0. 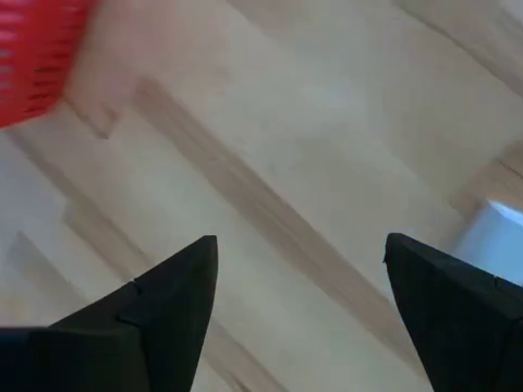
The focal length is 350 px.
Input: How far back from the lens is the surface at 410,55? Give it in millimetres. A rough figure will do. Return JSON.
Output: {"result_mm": 133}
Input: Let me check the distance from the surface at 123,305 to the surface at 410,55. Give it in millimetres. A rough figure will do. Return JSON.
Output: {"result_mm": 130}
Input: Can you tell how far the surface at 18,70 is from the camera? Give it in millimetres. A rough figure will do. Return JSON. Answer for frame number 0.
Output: {"result_mm": 156}
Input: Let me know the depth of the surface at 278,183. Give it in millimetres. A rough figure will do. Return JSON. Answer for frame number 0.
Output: {"result_mm": 166}
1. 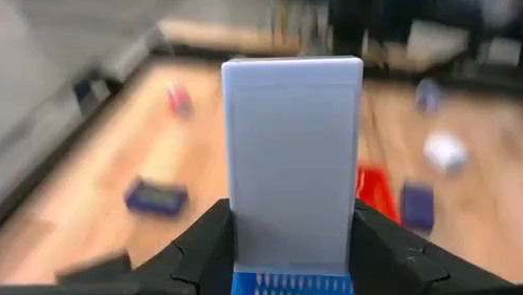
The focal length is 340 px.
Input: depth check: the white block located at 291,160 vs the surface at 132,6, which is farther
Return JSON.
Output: {"result": "surface at 132,6"}
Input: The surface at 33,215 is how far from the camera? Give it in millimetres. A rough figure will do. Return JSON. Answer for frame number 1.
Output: {"result_mm": 361}
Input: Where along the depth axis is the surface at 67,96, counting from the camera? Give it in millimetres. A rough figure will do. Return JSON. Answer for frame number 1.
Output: {"result_mm": 2005}
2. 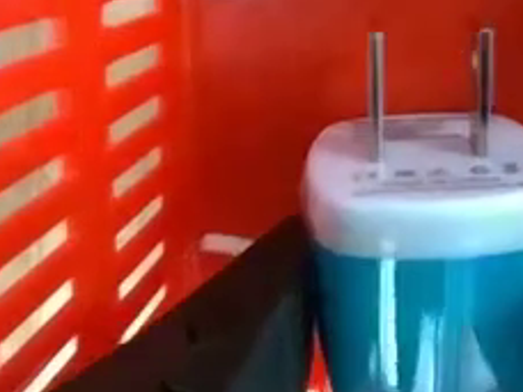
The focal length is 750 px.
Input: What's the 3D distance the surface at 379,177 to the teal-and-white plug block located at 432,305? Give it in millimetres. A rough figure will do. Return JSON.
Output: {"result_mm": 17}
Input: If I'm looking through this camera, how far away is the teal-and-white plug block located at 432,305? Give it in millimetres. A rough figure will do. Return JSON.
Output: {"result_mm": 89}
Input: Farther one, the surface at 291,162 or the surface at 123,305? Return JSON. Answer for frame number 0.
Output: {"result": "surface at 291,162"}
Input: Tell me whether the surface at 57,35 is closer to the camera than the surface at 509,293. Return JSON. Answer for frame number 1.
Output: {"result": false}
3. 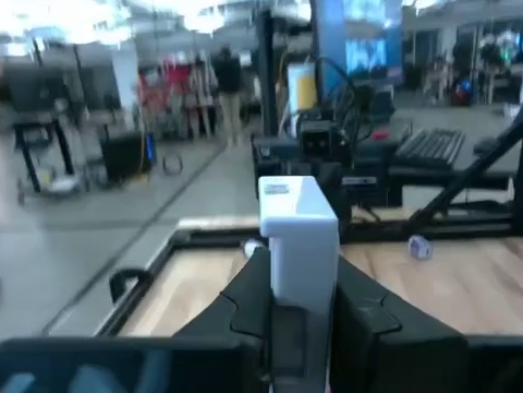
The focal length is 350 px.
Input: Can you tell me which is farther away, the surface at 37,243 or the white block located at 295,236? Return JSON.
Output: {"result": "surface at 37,243"}
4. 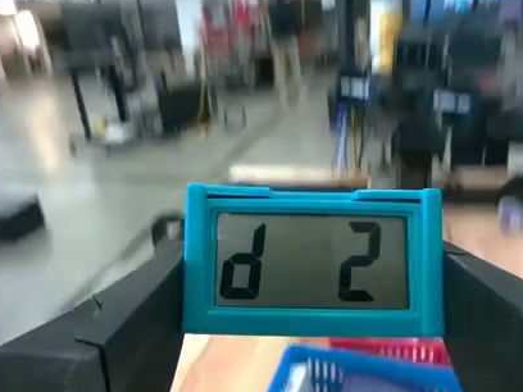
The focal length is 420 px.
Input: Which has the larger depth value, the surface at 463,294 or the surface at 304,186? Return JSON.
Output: {"result": "surface at 304,186"}
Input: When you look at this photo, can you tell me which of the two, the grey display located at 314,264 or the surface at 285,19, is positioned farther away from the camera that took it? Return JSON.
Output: {"result": "surface at 285,19"}
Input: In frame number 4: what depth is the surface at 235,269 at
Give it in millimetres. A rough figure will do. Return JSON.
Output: {"result_mm": 95}
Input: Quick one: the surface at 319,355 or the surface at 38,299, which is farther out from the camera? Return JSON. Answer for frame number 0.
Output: {"result": "surface at 38,299"}
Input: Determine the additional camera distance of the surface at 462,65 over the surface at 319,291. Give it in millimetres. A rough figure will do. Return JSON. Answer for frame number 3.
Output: {"result_mm": 4241}
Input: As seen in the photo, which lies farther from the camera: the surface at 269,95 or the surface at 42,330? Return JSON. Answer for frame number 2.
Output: {"result": "surface at 269,95"}
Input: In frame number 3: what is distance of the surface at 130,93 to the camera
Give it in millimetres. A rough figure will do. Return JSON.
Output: {"result_mm": 4773}
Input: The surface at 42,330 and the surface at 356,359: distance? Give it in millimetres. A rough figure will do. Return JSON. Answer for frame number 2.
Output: {"result_mm": 37}
